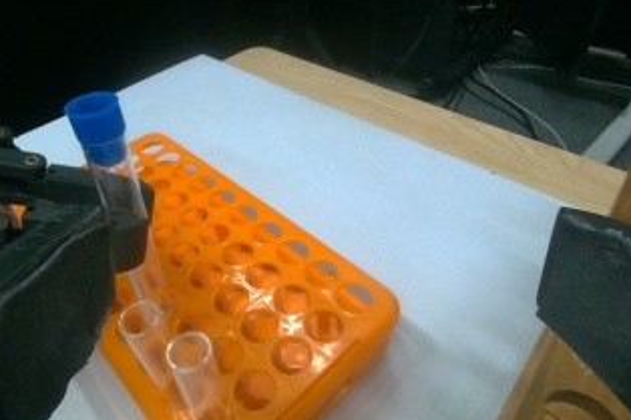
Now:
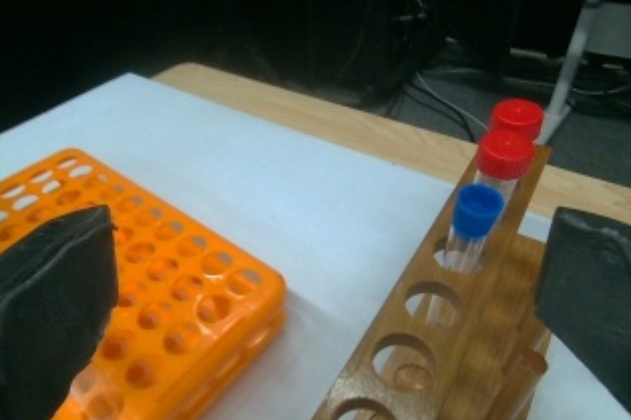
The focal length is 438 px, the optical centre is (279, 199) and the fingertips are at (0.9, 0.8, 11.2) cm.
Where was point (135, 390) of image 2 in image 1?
[247, 411]
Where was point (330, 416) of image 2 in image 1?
out of view
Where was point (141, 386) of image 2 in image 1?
[253, 407]
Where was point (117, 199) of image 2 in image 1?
[208, 193]
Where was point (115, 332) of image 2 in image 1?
[219, 341]
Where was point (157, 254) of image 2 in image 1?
[256, 257]
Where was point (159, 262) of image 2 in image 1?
[259, 266]
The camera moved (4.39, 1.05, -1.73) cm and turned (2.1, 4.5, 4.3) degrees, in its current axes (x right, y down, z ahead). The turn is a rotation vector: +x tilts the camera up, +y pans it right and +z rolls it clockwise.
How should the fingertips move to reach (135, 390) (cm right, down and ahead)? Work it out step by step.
Match in image 1: (247, 411)
Lens distortion: small
Without the rotation = (247, 411) rotated by (-2.1, -4.5, -4.3) degrees = (228, 436)
Parallax in x = 228 - 135 = 93 px
Pixels from centre = 228 - 279 = -51 px
Depth = (focal length × move right - pixels from centre × move ahead) / parallax = (438 × 4.39 - (-51) × (-1.73)) / 93 = (1922.82 - 88.23) / 93 = 1834.59 / 93 = 19.7 cm
Right of the camera = (x - centre x) × depth / focal length = (135 - 279) × 19.7 / 438 = -6.5 cm
Down from the camera = (y - centre y) × depth / focal length = (390 - 199) × 19.7 / 438 = 8.6 cm
Offset = (right, down, depth) - fingertips = (-6.5, 8.6, 19.7) - (0.9, 0.8, 11.2) = (-7.4, 7.8, 8.5) cm
Is that point where the fingertips would close? no
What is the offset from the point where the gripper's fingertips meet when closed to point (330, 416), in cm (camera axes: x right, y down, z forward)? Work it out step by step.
Match in image 1: out of view, so can't triangulate
Estimated depth ≈ 14.4 cm
Right of the camera = (x - centre x) × depth / focal length = (330 - 279) × 14.4 / 438 = 1.7 cm
Down from the camera = (y - centre y) × depth / focal length = (416 - 199) × 14.4 / 438 = 7.1 cm
Offset = (right, down, depth) - fingertips = (1.7, 7.1, 14.4) - (0.9, 0.8, 11.2) = (0.8, 6.3, 3.2) cm
Is that point where the fingertips would close? no
